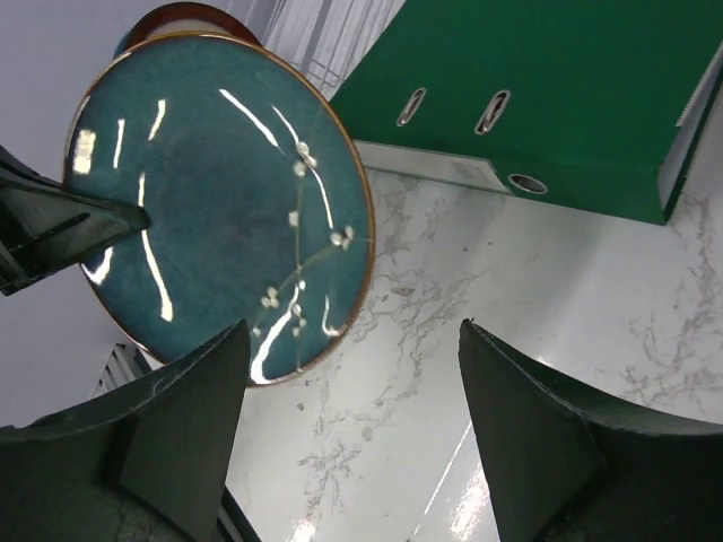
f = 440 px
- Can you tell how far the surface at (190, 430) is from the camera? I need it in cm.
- 9.6 centimeters.
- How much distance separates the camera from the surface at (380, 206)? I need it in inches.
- Its depth is about 18.4 inches.
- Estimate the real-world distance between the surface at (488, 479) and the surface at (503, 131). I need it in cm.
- approx 25.6 centimeters
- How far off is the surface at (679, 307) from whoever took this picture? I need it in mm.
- Its depth is about 277 millimeters.
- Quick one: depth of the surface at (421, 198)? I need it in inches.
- It's about 17.0 inches away.
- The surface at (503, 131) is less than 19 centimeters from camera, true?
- no
